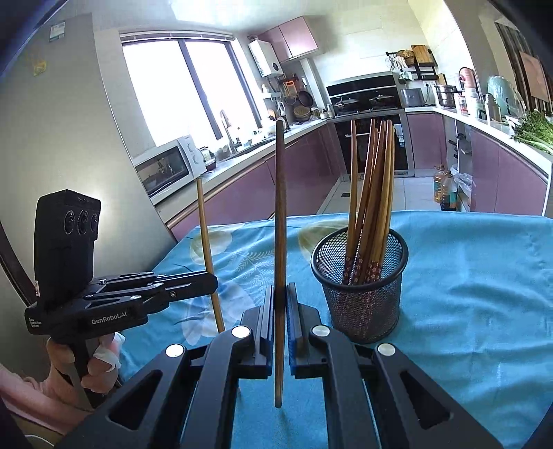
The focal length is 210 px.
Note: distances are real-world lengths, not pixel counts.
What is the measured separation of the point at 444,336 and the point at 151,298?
26.4cm

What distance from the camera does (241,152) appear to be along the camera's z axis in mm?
1455

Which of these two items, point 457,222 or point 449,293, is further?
point 457,222

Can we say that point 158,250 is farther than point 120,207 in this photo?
Yes

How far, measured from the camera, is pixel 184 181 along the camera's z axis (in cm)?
94.2

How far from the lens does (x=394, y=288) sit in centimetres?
15.2

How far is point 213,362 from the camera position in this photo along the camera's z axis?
6.0 cm

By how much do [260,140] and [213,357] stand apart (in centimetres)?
199.7

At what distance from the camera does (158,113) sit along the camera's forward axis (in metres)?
1.166

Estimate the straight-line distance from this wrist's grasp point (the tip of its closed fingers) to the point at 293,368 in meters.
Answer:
0.064

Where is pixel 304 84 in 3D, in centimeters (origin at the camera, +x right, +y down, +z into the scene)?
(35.0, -206.4, 226.2)

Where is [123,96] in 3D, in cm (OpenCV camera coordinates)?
(-93.6, -86.7, 80.3)

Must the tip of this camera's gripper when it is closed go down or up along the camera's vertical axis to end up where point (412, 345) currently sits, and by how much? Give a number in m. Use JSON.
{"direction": "down", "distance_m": 0.070}

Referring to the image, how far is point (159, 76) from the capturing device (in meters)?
1.097

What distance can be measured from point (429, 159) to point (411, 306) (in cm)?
231.2

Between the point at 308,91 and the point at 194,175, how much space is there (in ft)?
7.469

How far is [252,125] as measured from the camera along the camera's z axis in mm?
2143

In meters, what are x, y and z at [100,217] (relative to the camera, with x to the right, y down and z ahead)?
(-0.461, -0.056, 0.407)

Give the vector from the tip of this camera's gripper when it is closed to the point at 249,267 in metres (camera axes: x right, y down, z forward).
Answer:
(-0.052, 0.013, 0.243)

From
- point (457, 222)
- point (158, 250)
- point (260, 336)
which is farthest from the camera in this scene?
point (158, 250)

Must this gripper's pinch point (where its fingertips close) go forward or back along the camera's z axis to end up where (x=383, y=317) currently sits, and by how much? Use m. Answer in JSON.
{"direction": "forward", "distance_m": 0.040}

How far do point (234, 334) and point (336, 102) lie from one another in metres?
2.669

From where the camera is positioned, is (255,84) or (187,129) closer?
(187,129)

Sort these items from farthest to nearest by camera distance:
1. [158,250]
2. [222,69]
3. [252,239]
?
[222,69], [158,250], [252,239]

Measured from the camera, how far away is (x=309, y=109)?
235.6 centimetres

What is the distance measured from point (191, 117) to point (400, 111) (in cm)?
195.7

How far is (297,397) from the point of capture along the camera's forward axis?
164mm
